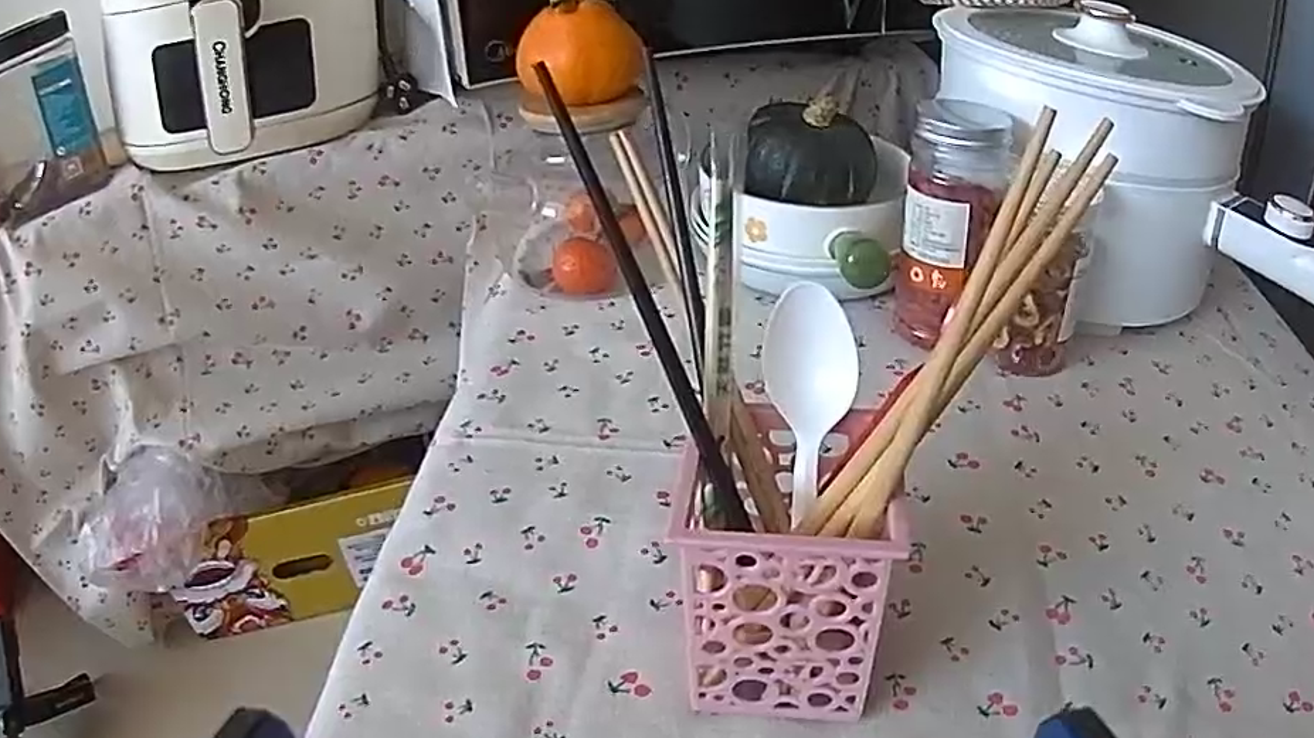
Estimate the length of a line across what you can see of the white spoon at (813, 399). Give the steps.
Real size ≈ 3.1 cm
Endpoints: (768, 403), (854, 397)
Size in the image = √((854 − 768)² + (403 − 397)²) = 86 px
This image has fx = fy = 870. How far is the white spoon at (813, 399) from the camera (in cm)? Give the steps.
Distance from the camera = focal length × real size / size in the image = 870 × 3.1 / 86 = 31.4 cm
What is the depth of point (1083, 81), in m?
0.410
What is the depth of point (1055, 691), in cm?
32.5
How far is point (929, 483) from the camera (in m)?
0.424
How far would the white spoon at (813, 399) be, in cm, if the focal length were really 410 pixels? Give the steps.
Distance from the camera = focal length × real size / size in the image = 410 × 3.1 / 86 = 14.8 cm
